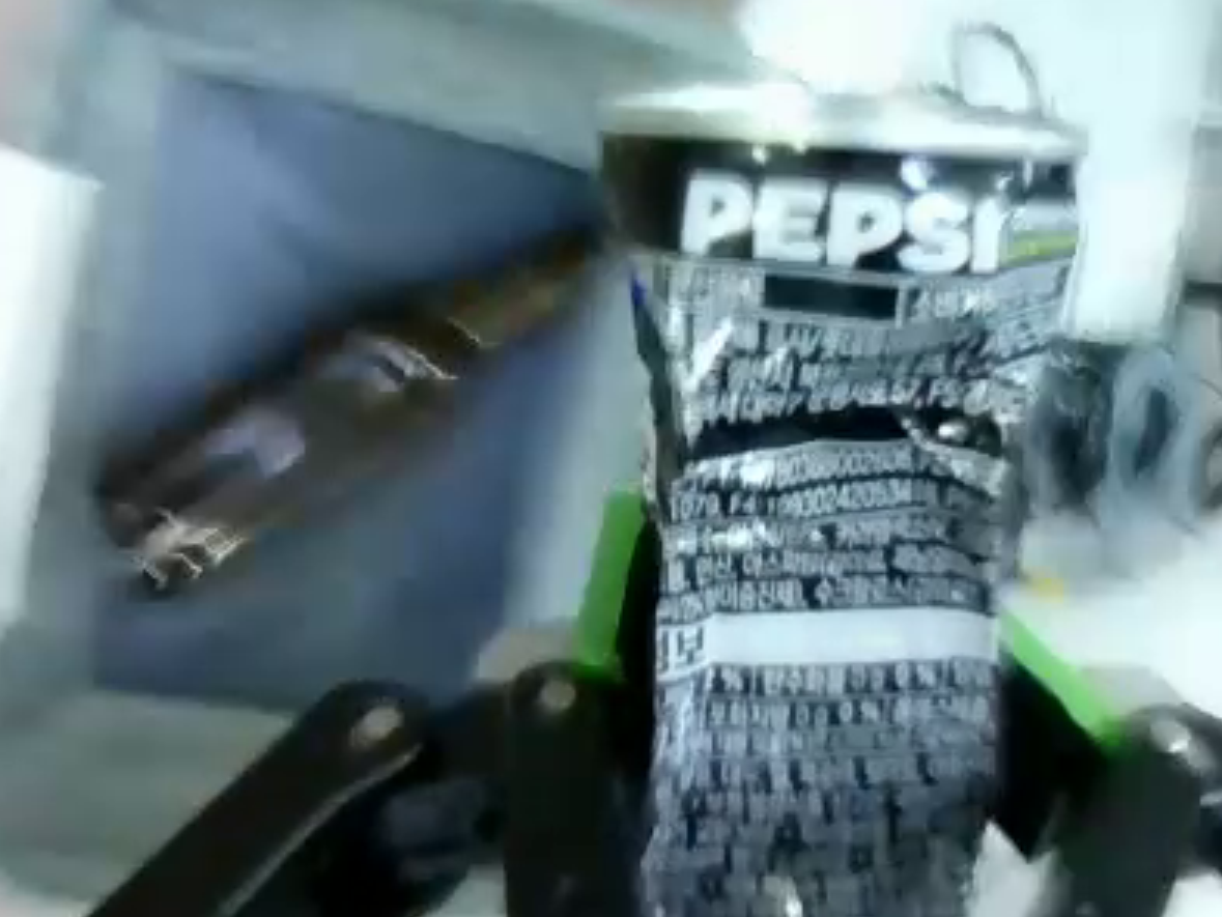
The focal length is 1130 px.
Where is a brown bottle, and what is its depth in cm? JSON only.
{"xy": [290, 436], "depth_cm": 31.6}
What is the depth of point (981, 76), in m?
0.694
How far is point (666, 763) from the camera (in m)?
0.106
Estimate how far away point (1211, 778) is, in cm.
9.6
